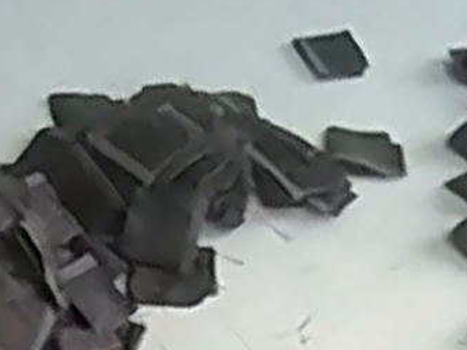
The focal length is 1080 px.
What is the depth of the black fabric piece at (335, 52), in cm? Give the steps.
Opposite edges: (297, 55), (365, 55)
Physical span ≈ 5.3 cm
Apparent span = 365 − 297 = 68 px
Distance from the camera = focal length × physical span / apparent span = 1080 × 5.3 / 68 = 84.2 cm
